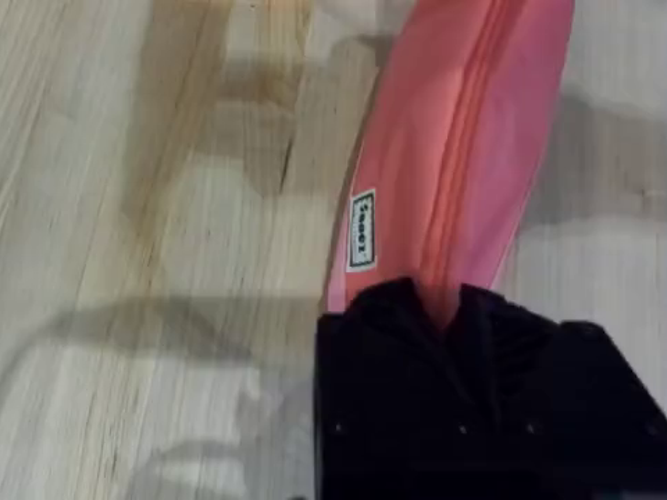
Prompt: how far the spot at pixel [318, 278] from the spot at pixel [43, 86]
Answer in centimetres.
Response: 18.5 cm

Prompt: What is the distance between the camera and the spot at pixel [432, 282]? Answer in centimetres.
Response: 17.9 cm

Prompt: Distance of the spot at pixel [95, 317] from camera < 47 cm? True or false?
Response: true

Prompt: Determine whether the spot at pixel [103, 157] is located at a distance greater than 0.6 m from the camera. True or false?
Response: false

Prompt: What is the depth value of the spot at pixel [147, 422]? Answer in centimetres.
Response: 24.2 cm

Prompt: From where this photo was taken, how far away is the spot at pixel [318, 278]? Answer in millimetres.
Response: 270 mm

